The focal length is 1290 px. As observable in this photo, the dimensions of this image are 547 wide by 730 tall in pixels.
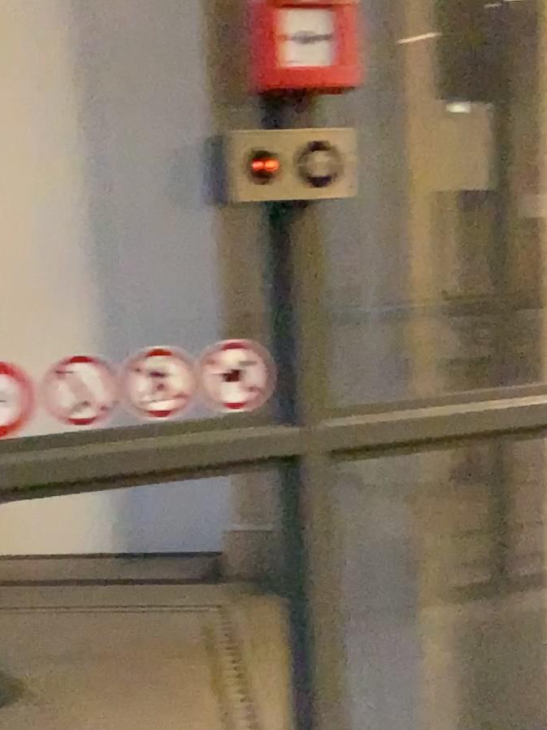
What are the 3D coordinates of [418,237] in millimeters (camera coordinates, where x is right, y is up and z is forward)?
(278, 242, 2511)

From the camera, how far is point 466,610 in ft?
8.18

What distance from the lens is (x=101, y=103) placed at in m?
1.70

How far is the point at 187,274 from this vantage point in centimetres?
174

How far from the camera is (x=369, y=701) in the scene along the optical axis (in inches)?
88.6

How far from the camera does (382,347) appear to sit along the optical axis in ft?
8.23

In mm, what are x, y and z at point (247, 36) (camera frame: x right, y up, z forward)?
(-33, 421, 1700)

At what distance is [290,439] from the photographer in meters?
1.81

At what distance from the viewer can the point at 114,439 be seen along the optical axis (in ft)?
5.55

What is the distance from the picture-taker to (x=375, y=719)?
2209mm

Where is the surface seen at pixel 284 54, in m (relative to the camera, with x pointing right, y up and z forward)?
(0.01, 0.40, 1.72)

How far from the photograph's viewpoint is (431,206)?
250cm
